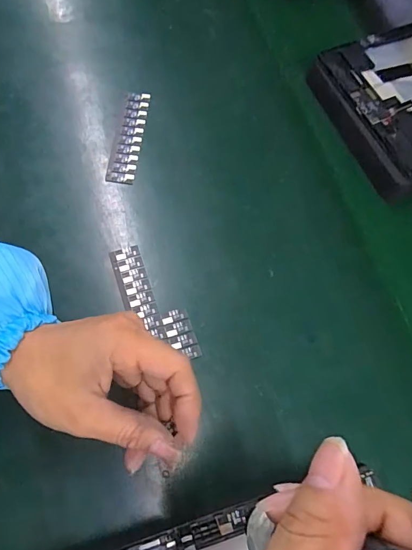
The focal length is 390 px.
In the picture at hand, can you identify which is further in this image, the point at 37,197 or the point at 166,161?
the point at 166,161

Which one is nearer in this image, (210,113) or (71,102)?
(71,102)

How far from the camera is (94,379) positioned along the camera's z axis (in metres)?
0.201

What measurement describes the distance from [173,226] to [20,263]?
0.126 m

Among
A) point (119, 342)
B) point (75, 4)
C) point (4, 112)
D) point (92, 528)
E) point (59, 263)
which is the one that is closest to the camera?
point (119, 342)

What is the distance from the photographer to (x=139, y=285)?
0.979 feet

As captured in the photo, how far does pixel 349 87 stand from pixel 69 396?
1.153 feet

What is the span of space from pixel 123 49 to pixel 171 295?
0.840 ft

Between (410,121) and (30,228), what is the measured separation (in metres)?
0.337

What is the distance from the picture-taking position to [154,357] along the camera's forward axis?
0.197 m

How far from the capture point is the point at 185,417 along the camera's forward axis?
7.90 inches

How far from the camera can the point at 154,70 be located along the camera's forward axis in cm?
36.4

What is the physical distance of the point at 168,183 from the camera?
13.19 inches

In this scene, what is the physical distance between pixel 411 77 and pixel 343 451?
1.218 ft

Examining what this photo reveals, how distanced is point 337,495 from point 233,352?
16.7cm

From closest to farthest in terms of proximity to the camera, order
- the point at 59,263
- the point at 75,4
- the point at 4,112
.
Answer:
the point at 59,263
the point at 4,112
the point at 75,4

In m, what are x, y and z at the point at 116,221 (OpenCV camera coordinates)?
(-0.076, -0.044, 0.312)

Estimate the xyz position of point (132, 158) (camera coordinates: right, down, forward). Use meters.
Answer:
(-0.066, -0.101, 0.332)

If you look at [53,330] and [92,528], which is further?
[92,528]

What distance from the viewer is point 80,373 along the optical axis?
19.6cm

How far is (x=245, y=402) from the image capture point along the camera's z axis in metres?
0.284

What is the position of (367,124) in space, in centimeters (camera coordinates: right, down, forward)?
(13.4, -12.9, 36.3)

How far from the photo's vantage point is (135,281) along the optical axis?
0.980 ft
